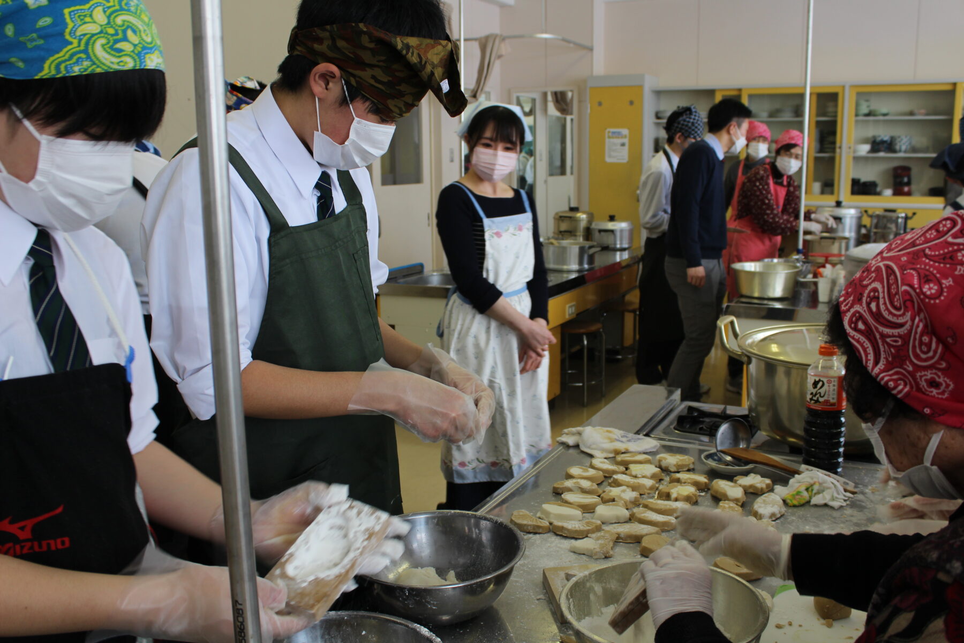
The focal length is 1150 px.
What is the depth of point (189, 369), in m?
1.937
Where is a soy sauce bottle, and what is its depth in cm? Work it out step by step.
Location: (825, 412)
Edge pixels: (824, 470), (827, 344)
Size in pixels = √((827 - 824)² + (470 - 344)²) = 126 px
True size ≈ 26.4 cm
Depth = focal length × true size / size in pixels = 1150 × 26.4 / 126 = 241.0 cm
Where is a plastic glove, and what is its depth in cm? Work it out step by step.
Location: (416, 404)
Edge pixels: (360, 383), (477, 426)
Size in pixels = √((477 - 360)² + (426 - 383)²) = 125 px
True size ≈ 22.4 cm
Depth = focal length × true size / size in pixels = 1150 × 22.4 / 125 = 206.1 cm
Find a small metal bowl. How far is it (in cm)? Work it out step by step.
Location: (445, 553)
Edge pixels: (372, 604), (520, 534)
Size in pixels = √((520 - 372)² + (604 - 534)²) = 164 px
True size ≈ 28.3 cm
Depth = focal length × true size / size in pixels = 1150 × 28.3 / 164 = 198.4 cm
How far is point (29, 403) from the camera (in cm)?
157.0
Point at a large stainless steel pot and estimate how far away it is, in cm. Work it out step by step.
Location: (782, 379)
Edge pixels: (732, 315), (849, 452)
Size in pixels = √((849 - 732)² + (452 - 315)²) = 180 px
True size ≈ 40.2 cm
Depth = focal length × true size / size in pixels = 1150 × 40.2 / 180 = 256.8 cm
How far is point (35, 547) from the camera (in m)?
1.583
